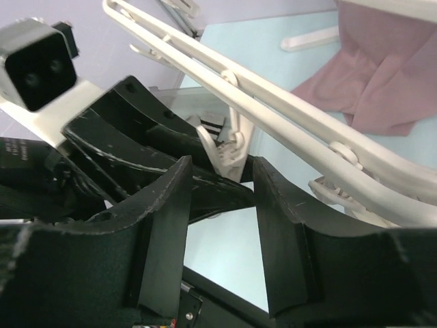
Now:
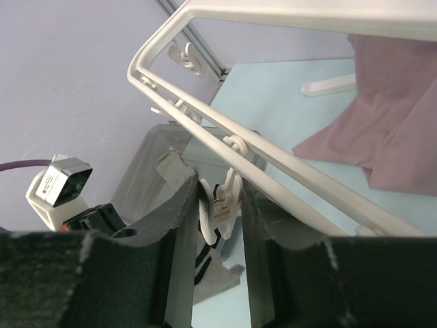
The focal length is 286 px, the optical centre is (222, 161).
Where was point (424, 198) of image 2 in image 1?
[400, 138]
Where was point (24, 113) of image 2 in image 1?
out of view
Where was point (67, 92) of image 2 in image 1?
hidden
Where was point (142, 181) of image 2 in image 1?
hidden
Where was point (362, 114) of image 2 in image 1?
[345, 65]
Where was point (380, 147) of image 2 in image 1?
[362, 95]
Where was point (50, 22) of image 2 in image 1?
out of view
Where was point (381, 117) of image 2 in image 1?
[362, 67]
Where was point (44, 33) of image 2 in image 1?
out of view
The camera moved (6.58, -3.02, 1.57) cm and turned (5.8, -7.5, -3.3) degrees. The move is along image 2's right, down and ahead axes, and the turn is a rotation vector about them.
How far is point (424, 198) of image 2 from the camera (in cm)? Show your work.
Same point in image 1: (400, 138)
Lens distortion: small
Without the rotation = (400, 138) rotated by (-5.8, 7.5, 3.3) degrees = (457, 179)
Shift in x = 457 - 424 = 33 px
Pixels from centre = 457 - 222 = 235 px
Depth = (focal length × move right - pixels from centre × move ahead) / shift = (286 × 6.58 - 235 × 1.57) / 33 = (1881.88 - 368.95) / 33 = 1512.93 / 33 = 45.8 cm
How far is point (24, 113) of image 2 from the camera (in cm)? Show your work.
Same point in image 1: out of view, so can't triangulate
Estimated depth ≈ 65.9 cm
